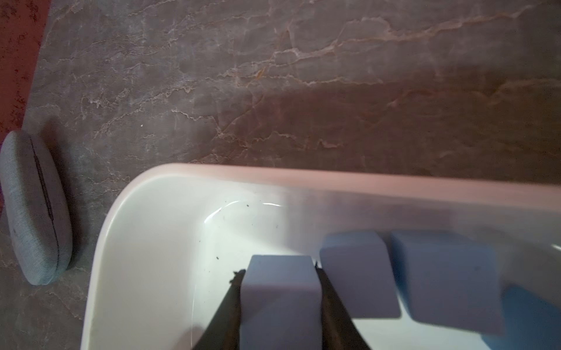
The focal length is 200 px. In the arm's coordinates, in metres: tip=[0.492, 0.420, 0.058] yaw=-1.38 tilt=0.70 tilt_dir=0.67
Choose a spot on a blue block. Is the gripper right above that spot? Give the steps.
Blue block: at (280, 298)
Spot straight below the gripper: (278, 283)
Offset right in the image: about 0.010 m
Offset up in the image: about 0.003 m
Image right, in the arm's axes = (cos(yaw), sin(yaw)) = (cos(-1.38), sin(-1.38)) = (0.190, -0.982)
Image up, in the arm's axes = (-sin(yaw), cos(yaw)) = (0.982, 0.190)
Move = offset right * image right + offset up * image up = 0.010 * (0.190, -0.982) + 0.003 * (0.982, 0.190) = (0.005, -0.009) m
Goal = tip + move = (0.492, 0.420) + (0.005, -0.009) = (0.497, 0.411) m
Length of the move = sqrt(0.005^2 + (-0.009)^2) = 0.010 m
Lined up (within 0.02 m)? 0.010 < 0.02, so yes
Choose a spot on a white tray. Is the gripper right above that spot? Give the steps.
White tray: at (212, 174)
Spot straight below the gripper: (278, 283)
Offset right in the image: about -0.016 m
Offset up in the image: about 0.047 m
Image right, in the arm's axes = (cos(yaw), sin(yaw)) = (cos(-1.38), sin(-1.38)) = (0.190, -0.982)
Image up, in the arm's axes = (-sin(yaw), cos(yaw)) = (0.982, 0.190)
Move = offset right * image right + offset up * image up = -0.016 * (0.190, -0.982) + 0.047 * (0.982, 0.190) = (0.043, 0.025) m
Goal = tip + move = (0.492, 0.420) + (0.043, 0.025) = (0.535, 0.445) m
Length of the move = sqrt(0.043^2 + 0.025^2) = 0.050 m
Lined up (within 0.02 m)? 0.050 >= 0.02, so no
